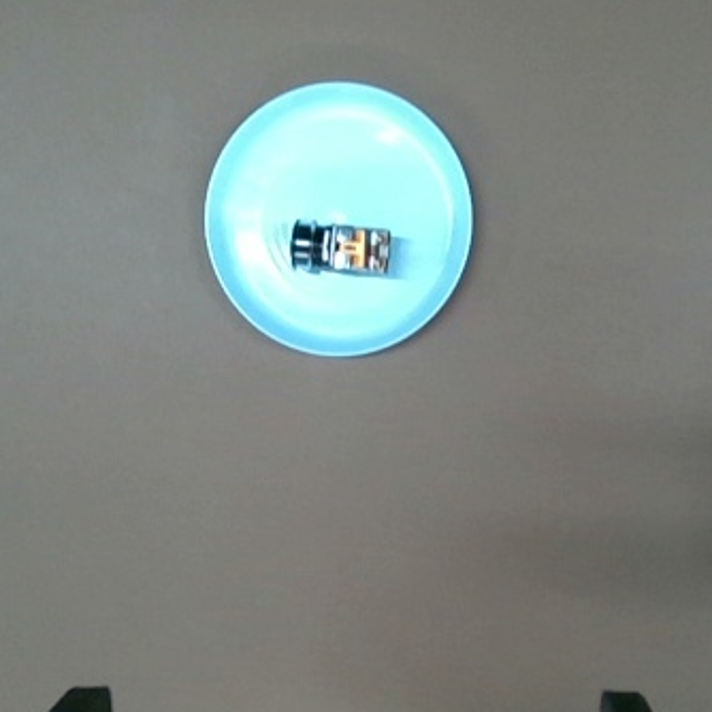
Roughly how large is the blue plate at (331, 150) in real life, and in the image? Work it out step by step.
Real size ≈ 18.5 cm
Edge pixels: (338, 84), (338, 354)
Size in the image = 354 - 84 = 270 px
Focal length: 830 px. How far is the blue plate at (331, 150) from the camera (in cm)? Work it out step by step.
Depth = focal length × real size / size in the image = 830 × 18.5 / 270 = 56.9 cm
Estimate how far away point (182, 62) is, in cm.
57.9
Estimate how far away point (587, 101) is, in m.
0.574
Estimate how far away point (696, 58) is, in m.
0.569
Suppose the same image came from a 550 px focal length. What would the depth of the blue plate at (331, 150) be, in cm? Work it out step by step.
Depth = focal length × real size / size in the image = 550 × 18.5 / 270 = 37.7 cm
